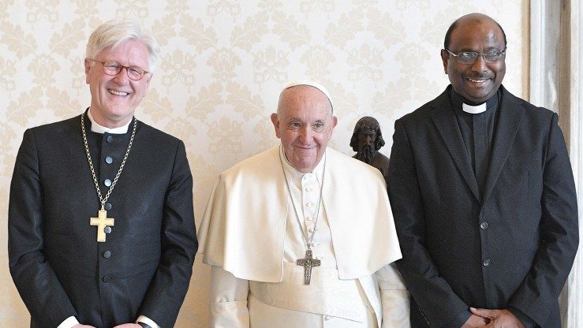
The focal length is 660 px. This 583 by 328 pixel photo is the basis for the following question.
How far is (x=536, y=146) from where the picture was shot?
2.64 m

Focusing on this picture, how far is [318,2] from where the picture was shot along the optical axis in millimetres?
3513

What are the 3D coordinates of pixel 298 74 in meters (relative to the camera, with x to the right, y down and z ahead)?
(0.04, -0.48, 3.52)

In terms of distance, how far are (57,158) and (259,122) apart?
1.30m

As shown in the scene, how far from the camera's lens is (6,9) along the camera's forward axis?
3.55 m

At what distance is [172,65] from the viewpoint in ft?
11.6

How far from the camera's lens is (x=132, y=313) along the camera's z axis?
248cm

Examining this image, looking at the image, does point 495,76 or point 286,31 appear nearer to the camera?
point 495,76

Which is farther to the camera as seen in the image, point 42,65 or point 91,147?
point 42,65

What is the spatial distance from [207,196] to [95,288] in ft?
4.07

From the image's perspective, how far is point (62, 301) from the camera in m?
2.35

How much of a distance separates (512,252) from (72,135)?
1.78 m

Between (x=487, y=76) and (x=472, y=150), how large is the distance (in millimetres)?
314

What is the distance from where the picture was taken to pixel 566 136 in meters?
3.35

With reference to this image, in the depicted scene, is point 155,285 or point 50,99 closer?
point 155,285

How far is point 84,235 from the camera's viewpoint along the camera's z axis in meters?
2.41

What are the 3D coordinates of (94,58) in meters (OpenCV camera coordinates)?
(-0.73, -0.39, 2.43)

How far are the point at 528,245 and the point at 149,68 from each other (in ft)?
5.40

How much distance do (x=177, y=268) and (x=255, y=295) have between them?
475mm

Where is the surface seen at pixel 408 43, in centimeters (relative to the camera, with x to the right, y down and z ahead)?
(62, -64, 351)

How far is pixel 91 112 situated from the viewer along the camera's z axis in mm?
2543
